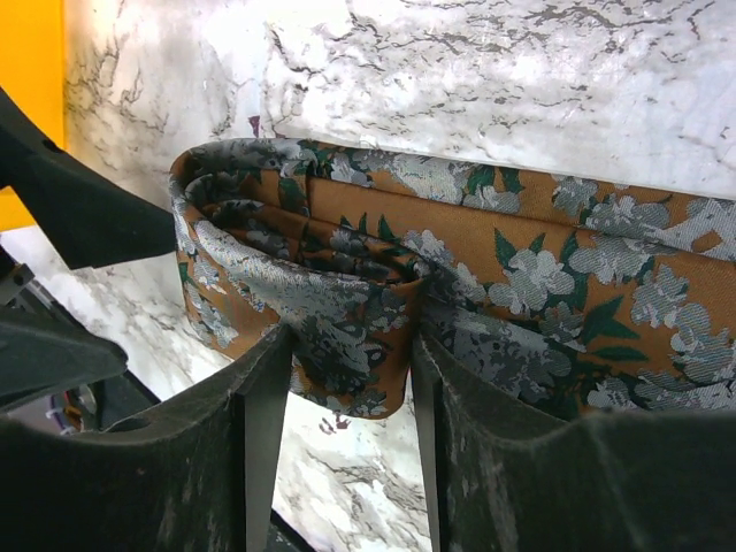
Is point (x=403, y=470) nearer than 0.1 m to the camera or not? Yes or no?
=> no
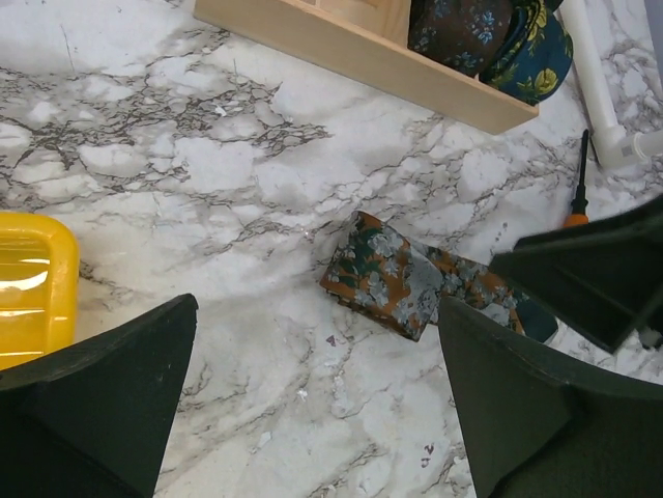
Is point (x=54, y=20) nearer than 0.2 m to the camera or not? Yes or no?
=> no
